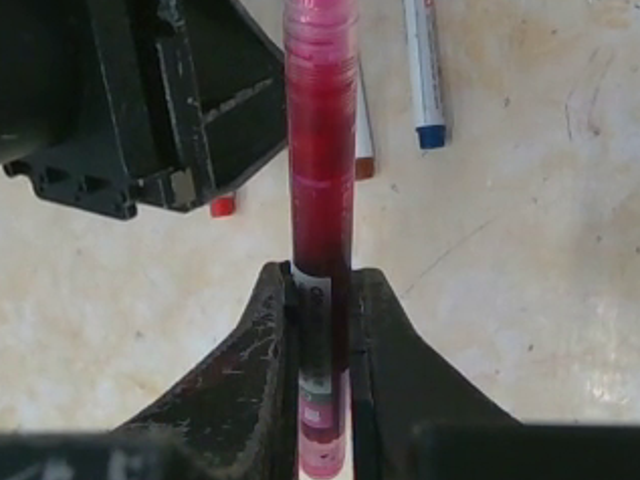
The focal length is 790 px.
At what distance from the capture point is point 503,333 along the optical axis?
0.877ft

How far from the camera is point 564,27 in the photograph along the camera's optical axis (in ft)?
0.813

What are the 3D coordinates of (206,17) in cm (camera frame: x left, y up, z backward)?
(3.3, 6.5, -22.9)

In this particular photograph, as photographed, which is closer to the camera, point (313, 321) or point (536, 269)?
point (313, 321)

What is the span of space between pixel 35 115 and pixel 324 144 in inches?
4.29

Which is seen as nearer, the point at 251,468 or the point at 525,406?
the point at 251,468

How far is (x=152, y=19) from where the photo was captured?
205mm

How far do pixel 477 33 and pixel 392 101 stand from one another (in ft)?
0.128

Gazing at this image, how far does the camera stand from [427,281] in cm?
28.0

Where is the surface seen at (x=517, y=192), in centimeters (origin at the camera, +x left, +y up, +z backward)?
(-6.6, 1.6, -26.1)

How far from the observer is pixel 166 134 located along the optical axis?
21.2 centimetres

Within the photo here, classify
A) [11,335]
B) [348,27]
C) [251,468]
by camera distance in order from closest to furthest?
[251,468] → [348,27] → [11,335]

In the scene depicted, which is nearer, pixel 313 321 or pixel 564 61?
pixel 313 321

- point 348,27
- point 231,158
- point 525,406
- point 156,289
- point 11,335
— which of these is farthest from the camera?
point 11,335

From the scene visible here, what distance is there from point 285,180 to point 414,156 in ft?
0.181

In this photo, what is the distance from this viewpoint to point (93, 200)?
0.728ft

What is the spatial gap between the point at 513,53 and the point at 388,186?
6.5cm

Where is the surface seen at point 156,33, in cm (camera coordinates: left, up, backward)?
(4.3, 5.4, -20.5)

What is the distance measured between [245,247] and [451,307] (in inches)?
3.51

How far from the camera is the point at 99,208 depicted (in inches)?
8.76

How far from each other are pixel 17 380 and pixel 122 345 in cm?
7.4

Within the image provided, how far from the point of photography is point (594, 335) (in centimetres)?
25.1

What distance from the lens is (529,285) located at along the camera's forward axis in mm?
261
